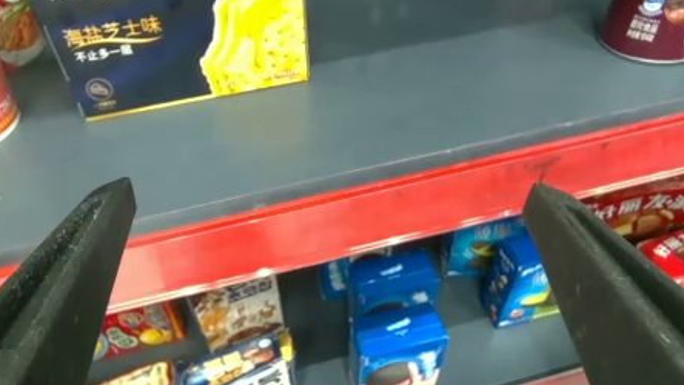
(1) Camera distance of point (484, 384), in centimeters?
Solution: About 63.7 centimeters
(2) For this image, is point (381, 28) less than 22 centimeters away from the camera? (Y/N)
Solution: N
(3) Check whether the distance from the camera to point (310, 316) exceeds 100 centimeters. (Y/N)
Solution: N
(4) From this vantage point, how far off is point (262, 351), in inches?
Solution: About 19.1 inches
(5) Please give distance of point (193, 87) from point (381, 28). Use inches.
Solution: About 6.6 inches
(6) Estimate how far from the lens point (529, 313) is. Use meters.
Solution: About 0.689 meters
